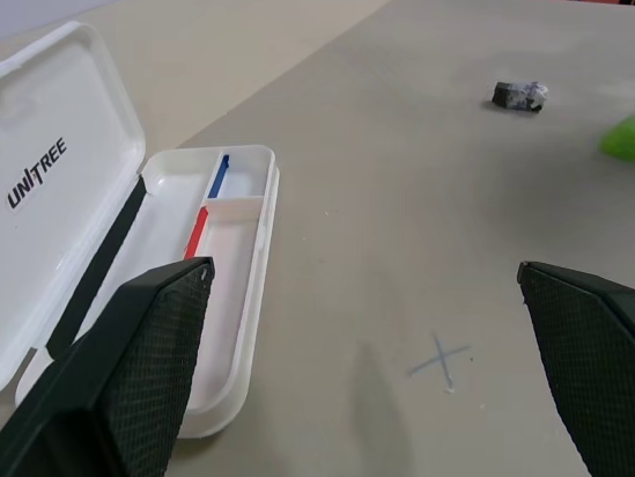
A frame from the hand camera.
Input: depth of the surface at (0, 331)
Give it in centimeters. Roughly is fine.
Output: 18 cm.
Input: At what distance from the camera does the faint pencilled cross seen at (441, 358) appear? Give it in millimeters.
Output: 195 mm.
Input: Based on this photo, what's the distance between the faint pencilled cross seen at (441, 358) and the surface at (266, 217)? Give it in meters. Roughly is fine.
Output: 0.12 m.
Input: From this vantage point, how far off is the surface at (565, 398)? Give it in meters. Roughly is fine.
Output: 0.08 m.
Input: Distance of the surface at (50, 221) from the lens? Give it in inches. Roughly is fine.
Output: 9 in.
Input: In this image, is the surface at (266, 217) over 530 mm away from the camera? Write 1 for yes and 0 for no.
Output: 0
